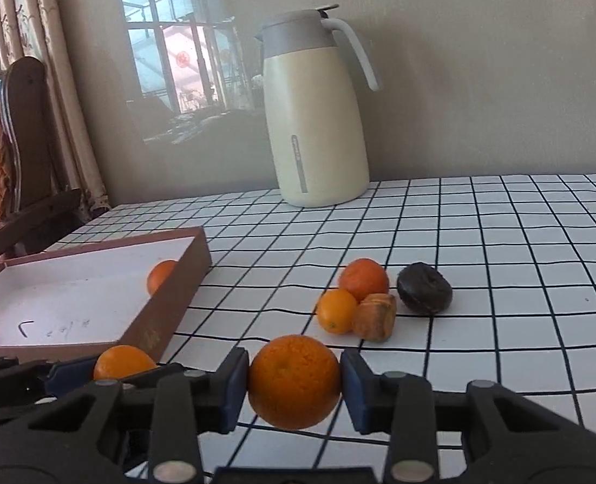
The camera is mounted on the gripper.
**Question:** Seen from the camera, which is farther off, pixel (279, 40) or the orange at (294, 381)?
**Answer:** pixel (279, 40)

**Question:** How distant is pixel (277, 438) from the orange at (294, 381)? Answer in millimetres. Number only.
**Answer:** 108

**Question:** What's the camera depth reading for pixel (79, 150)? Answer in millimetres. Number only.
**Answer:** 804

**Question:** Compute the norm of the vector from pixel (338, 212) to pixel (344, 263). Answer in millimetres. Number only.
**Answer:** 144

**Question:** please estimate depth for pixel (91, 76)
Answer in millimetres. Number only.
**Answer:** 766

